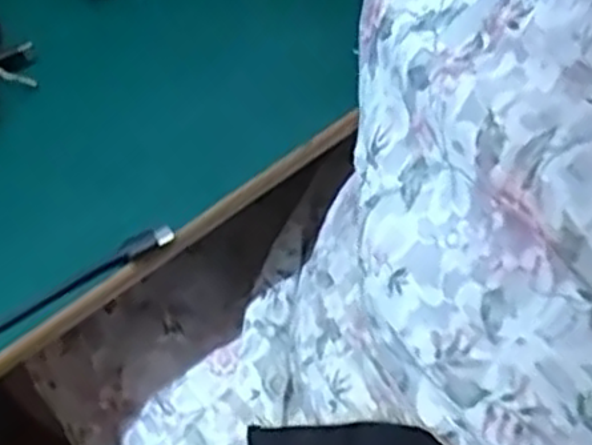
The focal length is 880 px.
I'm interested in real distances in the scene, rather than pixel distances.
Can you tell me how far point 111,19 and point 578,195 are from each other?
1.104 ft

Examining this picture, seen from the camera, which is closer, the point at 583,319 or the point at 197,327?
the point at 583,319

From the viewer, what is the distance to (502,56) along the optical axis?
0.25 m

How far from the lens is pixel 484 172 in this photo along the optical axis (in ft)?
0.77

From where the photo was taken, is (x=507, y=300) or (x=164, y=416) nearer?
(x=507, y=300)

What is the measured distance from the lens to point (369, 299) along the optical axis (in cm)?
27.2

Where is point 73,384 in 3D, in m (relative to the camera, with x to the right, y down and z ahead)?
(-0.125, 0.091, 0.487)

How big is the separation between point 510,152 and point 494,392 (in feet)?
0.20

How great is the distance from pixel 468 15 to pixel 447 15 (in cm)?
1.2

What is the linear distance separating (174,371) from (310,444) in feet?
0.42

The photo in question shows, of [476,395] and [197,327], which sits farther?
[197,327]

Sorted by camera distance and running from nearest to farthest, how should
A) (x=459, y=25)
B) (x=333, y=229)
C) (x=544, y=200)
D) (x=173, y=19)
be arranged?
(x=544, y=200) → (x=459, y=25) → (x=333, y=229) → (x=173, y=19)

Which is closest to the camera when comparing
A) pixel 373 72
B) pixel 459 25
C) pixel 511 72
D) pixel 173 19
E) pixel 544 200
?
pixel 544 200

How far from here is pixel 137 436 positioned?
47.4cm

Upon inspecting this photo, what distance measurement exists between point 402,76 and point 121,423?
287mm

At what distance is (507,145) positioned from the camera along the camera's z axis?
22.5 cm

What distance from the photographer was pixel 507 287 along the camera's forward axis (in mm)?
230

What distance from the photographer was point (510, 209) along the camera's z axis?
22.9 centimetres

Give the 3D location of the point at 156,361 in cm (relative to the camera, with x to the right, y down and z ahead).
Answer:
(-7.9, 7.8, 49.1)

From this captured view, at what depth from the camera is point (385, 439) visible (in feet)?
1.23

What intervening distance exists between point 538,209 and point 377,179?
0.08 m

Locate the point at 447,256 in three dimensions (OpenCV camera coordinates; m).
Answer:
(0.042, 0.009, 0.246)

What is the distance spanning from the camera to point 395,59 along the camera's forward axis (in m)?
0.29
